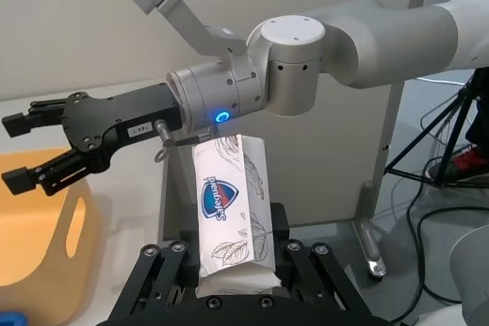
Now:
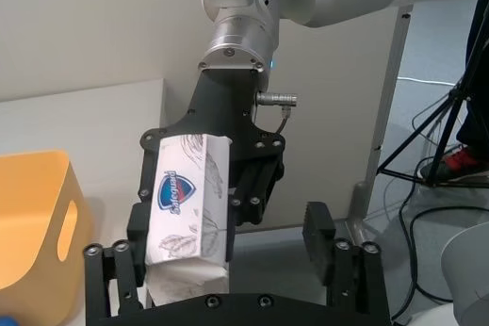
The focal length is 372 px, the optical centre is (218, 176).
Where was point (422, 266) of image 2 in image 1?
[430, 266]
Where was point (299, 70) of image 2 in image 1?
hidden
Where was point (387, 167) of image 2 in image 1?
[395, 166]
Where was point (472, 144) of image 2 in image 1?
[481, 144]
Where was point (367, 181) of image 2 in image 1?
[375, 181]
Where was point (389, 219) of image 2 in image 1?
[396, 219]
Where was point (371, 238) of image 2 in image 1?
[378, 238]
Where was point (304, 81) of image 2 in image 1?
hidden
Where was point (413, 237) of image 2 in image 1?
[420, 238]
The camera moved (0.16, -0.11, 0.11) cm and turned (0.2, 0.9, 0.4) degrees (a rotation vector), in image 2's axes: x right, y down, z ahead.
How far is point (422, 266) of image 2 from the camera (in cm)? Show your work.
Match in image 1: (430, 266)
Lens distortion: small
With the camera's turn undone = (430, 266) rotated by (-0.2, -0.9, -0.4) degrees = (423, 265)
Parallax in x = 423 - 422 = 1 px, too small to triangulate
Depth: about 132.7 cm
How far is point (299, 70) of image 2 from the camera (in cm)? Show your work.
Match in image 1: hidden, so can't triangulate
Depth: about 96.7 cm
